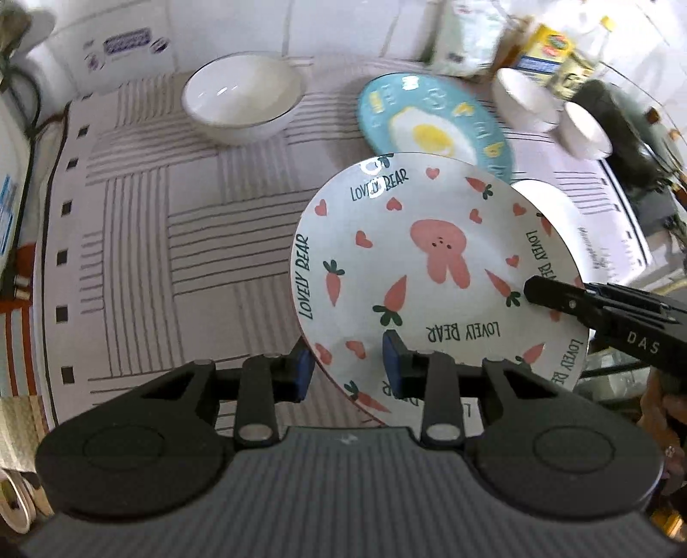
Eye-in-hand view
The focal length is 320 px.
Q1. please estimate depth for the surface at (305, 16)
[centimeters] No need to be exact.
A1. About 31 cm.

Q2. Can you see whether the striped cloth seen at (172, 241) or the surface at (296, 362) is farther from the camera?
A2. That would be the striped cloth seen at (172, 241).

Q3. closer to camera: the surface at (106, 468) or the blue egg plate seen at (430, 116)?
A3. Pretty sure it's the surface at (106, 468).

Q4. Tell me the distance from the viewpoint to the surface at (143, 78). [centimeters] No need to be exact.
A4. Around 31 cm.

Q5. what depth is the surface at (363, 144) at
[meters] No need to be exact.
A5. It's about 0.35 m away.

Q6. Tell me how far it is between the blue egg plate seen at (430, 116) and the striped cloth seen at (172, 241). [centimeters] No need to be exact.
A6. It's about 34 cm.

